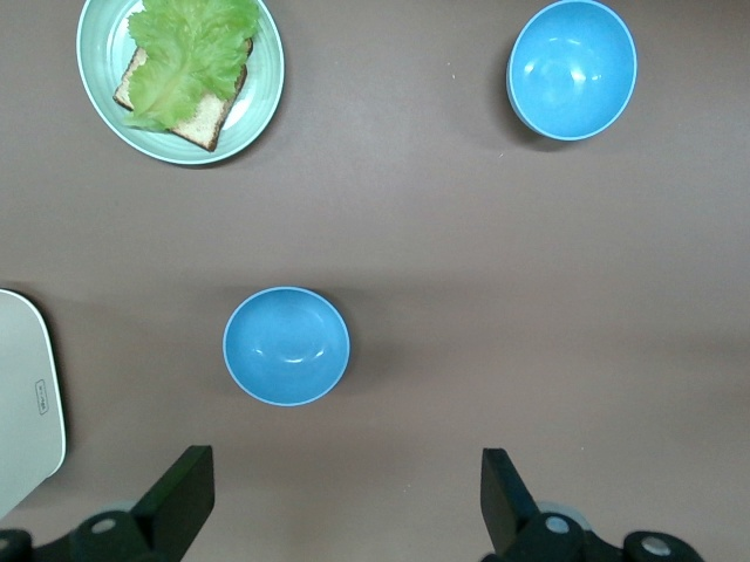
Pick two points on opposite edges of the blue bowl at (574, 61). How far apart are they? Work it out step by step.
Actual span ≈ 12.9 cm
Opposite edges: (512, 49), (633, 89)
Span in the image = sqrt((633 - 512)^2 + (89 - 49)^2) = 127 px
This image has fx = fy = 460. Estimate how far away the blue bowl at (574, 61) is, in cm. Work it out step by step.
Depth = focal length * actual span / span in the image = 460 * 12.9 / 127 = 46.7 cm
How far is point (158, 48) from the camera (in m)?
0.432
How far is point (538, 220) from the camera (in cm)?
53.2
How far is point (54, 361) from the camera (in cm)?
52.2
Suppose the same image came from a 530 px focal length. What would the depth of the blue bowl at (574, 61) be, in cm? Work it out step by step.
Depth = focal length * actual span / span in the image = 530 * 12.9 / 127 = 53.8 cm
